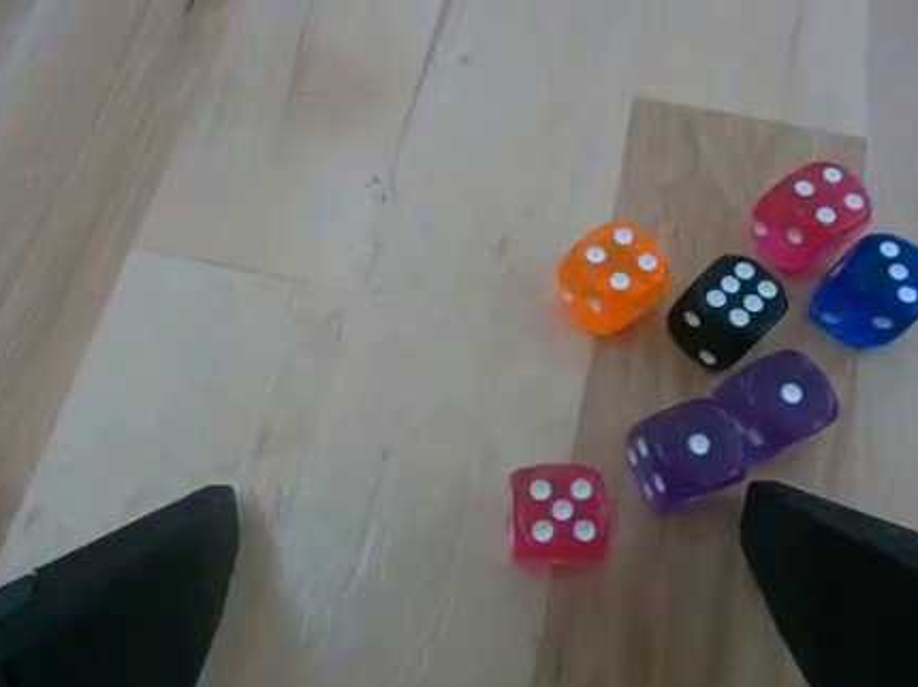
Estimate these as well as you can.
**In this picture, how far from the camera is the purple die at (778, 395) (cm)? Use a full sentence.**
Relative to the camera, the purple die at (778, 395) sits at a depth of 10.4 cm.

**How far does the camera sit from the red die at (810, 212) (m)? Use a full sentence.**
The distance between the lens and the red die at (810, 212) is 0.116 m.

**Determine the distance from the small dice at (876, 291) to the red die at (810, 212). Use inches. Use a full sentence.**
The vector from the small dice at (876, 291) to the red die at (810, 212) has a length of 0.7 in.

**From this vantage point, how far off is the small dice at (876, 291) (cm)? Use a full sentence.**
The small dice at (876, 291) is at a depth of 11.1 cm.

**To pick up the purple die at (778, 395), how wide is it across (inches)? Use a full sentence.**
To fit around the purple die at (778, 395), the fingers should spread 0.6 in.

